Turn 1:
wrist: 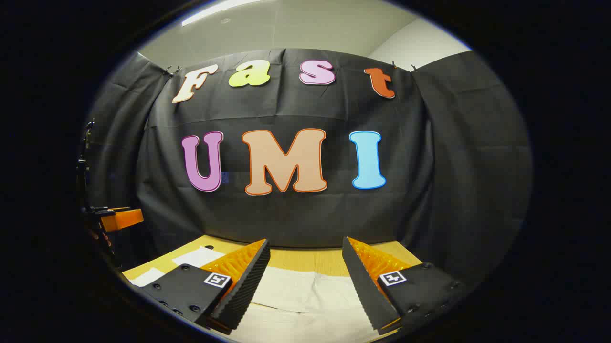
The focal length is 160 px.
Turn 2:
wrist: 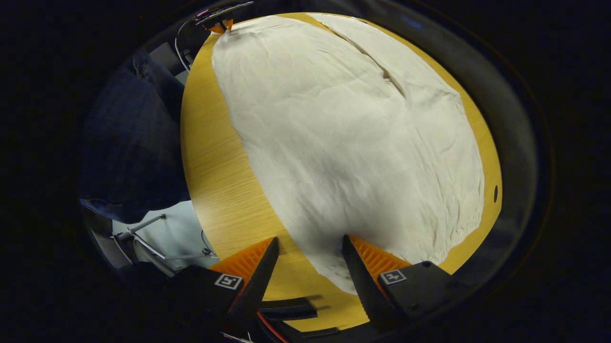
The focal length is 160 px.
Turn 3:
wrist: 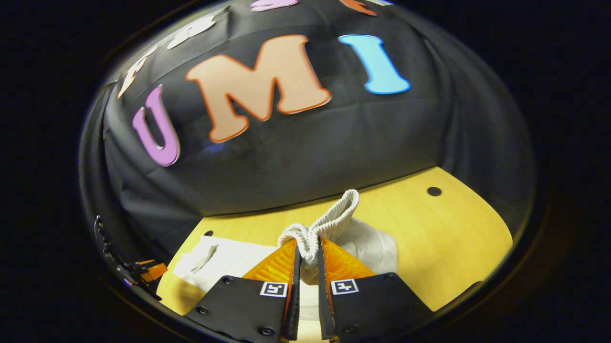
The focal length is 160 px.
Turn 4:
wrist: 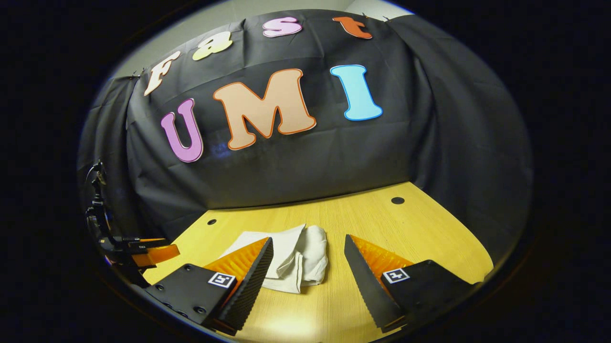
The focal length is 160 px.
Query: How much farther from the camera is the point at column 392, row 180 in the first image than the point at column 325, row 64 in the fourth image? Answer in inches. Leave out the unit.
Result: 8.8
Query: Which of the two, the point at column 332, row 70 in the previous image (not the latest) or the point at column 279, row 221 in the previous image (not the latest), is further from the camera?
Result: point at column 279, row 221 in the previous image (not the latest)
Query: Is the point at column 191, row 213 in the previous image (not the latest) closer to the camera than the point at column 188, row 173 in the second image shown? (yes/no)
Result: No
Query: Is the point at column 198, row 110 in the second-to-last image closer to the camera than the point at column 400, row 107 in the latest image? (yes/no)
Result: Yes
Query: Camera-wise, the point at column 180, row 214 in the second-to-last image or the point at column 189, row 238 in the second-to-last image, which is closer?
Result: point at column 189, row 238 in the second-to-last image
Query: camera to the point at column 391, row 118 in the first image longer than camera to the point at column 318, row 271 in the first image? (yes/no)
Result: Yes
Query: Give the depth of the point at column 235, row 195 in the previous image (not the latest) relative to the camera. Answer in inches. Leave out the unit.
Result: 21.3
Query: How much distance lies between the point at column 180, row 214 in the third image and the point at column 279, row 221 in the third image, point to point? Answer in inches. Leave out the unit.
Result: 21.5
